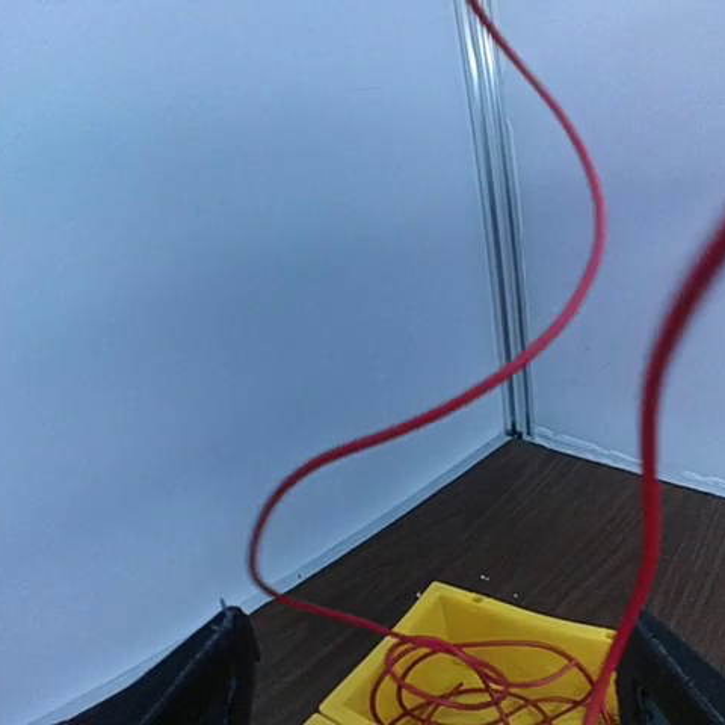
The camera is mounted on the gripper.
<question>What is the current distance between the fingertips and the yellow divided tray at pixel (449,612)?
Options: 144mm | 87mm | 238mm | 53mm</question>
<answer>238mm</answer>
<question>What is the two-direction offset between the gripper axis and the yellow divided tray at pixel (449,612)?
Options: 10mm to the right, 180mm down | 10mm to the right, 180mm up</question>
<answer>10mm to the right, 180mm down</answer>
